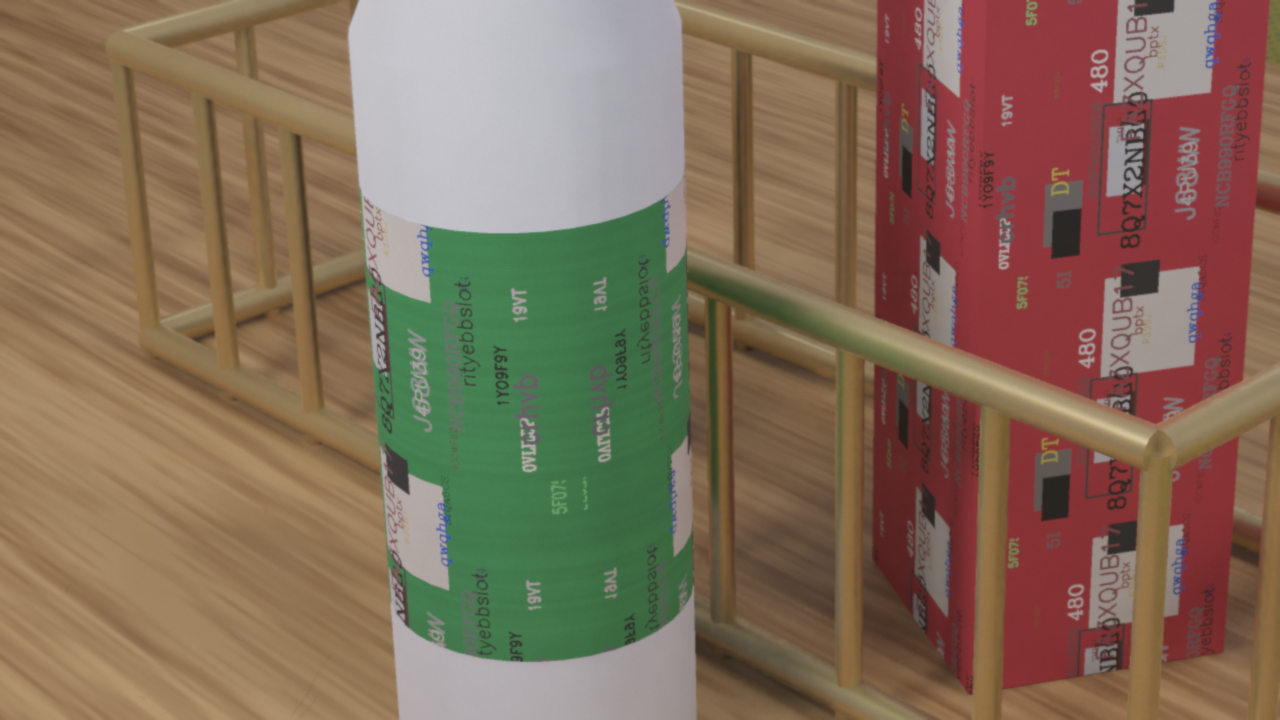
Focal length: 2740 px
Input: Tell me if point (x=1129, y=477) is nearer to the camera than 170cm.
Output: yes
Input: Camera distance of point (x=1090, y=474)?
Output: 68.9cm
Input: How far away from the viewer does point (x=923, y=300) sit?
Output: 70.1cm
